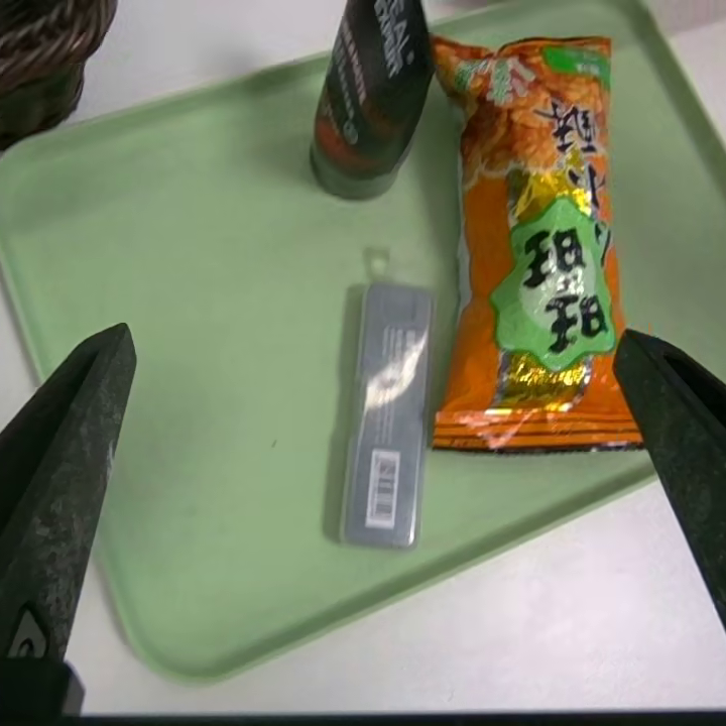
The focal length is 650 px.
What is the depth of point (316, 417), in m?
0.313
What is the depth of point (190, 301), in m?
0.319
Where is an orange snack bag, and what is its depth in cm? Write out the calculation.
Position in the image: (533, 391)
Edges: (537, 38), (537, 450)
Span in pixels = 450 - 38 = 412 px
True span ≈ 19.7 cm
Distance = focal length × true span / span in pixels = 650 × 19.7 / 412 = 31.1 cm
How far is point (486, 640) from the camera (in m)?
0.300
